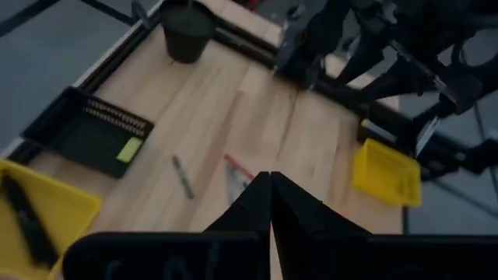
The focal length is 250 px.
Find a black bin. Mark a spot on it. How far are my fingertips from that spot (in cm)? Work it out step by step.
Where the fingertips would meet: at (274, 186), depth ≈ 11.0 cm
Black bin: at (83, 128), depth ≈ 43.9 cm
Ahead = object depth − fingertip depth = 43.9 − 11.0 = 32.9 cm
Right of the fingertips ≈ -30.4 cm
Down from the fingertips ≈ -4.3 cm
Total distance = √(ahead² + right² + down²) = √(32.9² + (-30.4)² + (-4.3)²) = 45.0 cm
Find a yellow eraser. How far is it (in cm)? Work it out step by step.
Position in the image: (128, 151)
Edge pixels: (121, 161), (137, 138)
Span in pixels = √((137 − 121)² + (161 − 138)²) = 28 px
Actual span ≈ 4.9 cm
Distance from the camera = focal length × actual span ÷ span in pixels = 250 × 4.9 ÷ 28 = 43.8 cm
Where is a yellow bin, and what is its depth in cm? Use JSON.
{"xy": [386, 171], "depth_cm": 63.4}
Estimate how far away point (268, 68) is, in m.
0.671
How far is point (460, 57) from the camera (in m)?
0.254
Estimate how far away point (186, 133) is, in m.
0.504
